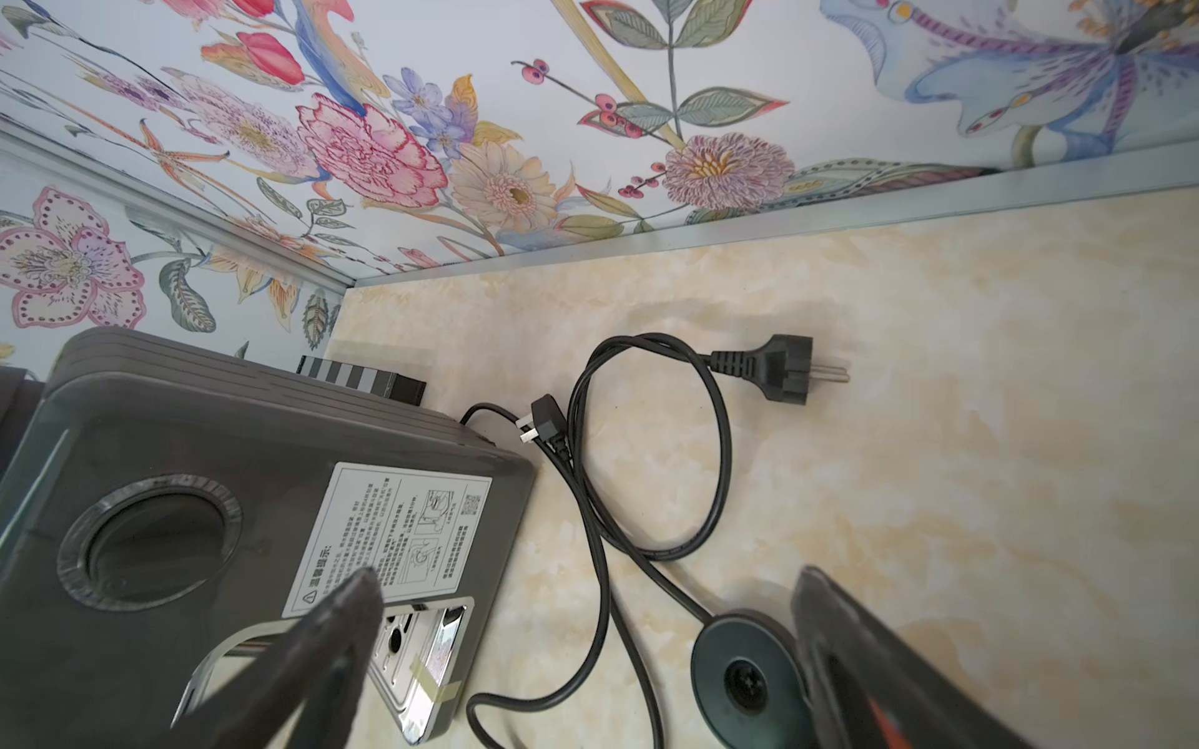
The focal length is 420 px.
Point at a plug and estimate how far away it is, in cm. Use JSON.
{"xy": [780, 367], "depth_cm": 23.2}
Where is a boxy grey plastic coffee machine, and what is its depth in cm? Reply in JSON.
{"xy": [210, 482], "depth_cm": 18.9}
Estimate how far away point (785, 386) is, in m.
0.23
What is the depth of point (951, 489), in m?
0.20
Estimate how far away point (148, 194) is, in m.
0.58
